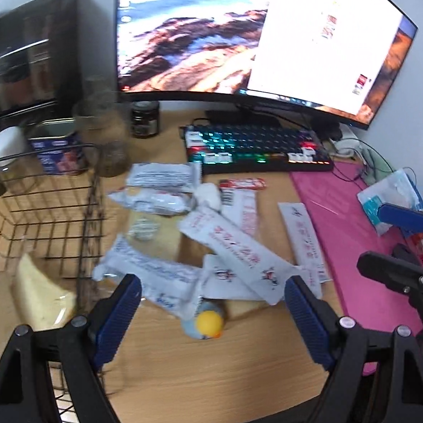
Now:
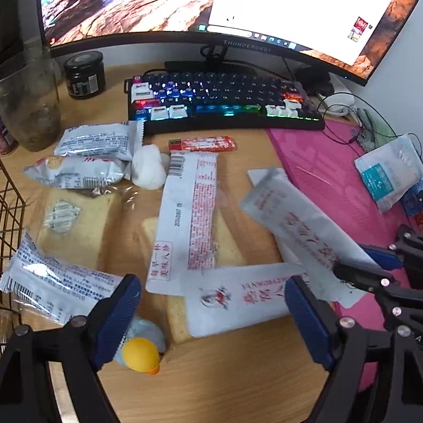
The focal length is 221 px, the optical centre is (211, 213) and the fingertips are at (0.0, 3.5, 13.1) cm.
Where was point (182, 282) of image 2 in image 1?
[237, 275]
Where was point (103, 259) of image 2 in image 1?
[179, 259]
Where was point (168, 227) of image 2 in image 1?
[226, 240]
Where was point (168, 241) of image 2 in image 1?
[226, 250]
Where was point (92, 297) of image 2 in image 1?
[178, 279]
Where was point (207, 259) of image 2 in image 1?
[253, 263]
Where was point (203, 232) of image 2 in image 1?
[249, 245]
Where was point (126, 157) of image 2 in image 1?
[191, 190]
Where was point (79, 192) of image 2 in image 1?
[157, 213]
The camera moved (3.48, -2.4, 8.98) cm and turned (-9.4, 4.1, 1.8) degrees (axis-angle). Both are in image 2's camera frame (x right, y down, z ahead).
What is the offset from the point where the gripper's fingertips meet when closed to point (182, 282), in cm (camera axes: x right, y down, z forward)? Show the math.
Match in image 1: (237, 275)
Lens distortion: small
Corrected for the turn = (237, 275) rotated by (9.4, -4.1, -1.8) degrees = (222, 236)
Parallax in y = 236 - 282 = -46 px
Pixels from centre = 236 - 213 = 23 px
Depth = (focal length · move down - pixels from centre · move ahead) / parallax = (221 · (-2.4) - 23 · 8.98) / (-46) = (-530.4 - 206.54) / (-46) = -736.94 / (-46) = 16.0 cm
Right of the camera ≈ -2.2 cm
Down from the camera ≈ 5.2 cm
Offset = (right, down, depth) - fingertips = (-2.2, 5.2, 16.0) - (0.0, 3.5, 13.1) = (-2.2, 1.7, 2.9) cm
Between the fingers? no
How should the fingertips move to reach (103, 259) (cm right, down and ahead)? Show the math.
Match in image 1: (179, 259)
Lens distortion: too large to triangulate
Depth by eye ≈ 16.7 cm
Right of the camera ≈ -9.1 cm
Down from the camera ≈ 3.9 cm
Offset = (right, down, depth) - fingertips = (-9.1, 3.9, 16.7) - (0.0, 3.5, 13.1) = (-9.1, 0.4, 3.6) cm
Between the fingers? no
